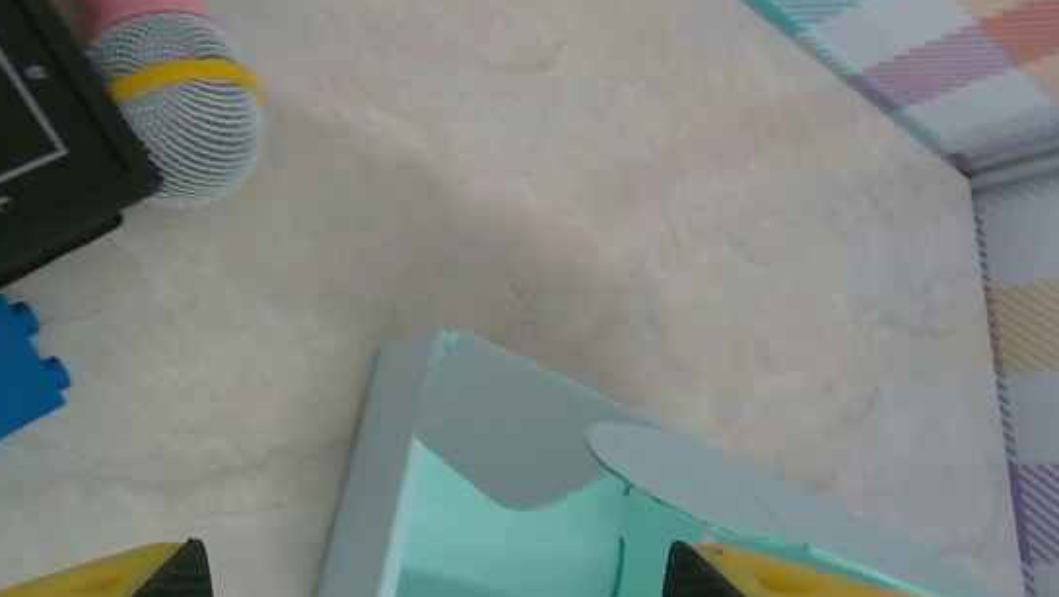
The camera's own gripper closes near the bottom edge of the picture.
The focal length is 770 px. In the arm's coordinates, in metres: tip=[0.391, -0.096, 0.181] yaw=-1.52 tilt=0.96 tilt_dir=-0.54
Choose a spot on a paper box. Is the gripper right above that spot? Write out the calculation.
Paper box: at (541, 529)
Going straight down, the gripper lands at: (80, 553)
Offset right in the image: about 0.181 m
Offset up in the image: about 0.006 m
Image right, in the arm's axes = (cos(yaw), sin(yaw)) = (cos(-1.52), sin(-1.52)) = (0.051, -0.999)
Image up, in the arm's axes = (-sin(yaw), cos(yaw)) = (0.999, 0.051)
Move = offset right * image right + offset up * image up = 0.181 * (0.051, -0.999) + 0.006 * (0.999, 0.051) = (0.015, -0.181) m
Goal = tip + move = (0.391, -0.096) + (0.015, -0.181) = (0.406, -0.277) m
Length of the move = sqrt(0.015^2 + (-0.181)^2) = 0.182 m
Lined up (within 0.02 m)? 0.182 >= 0.02, so no
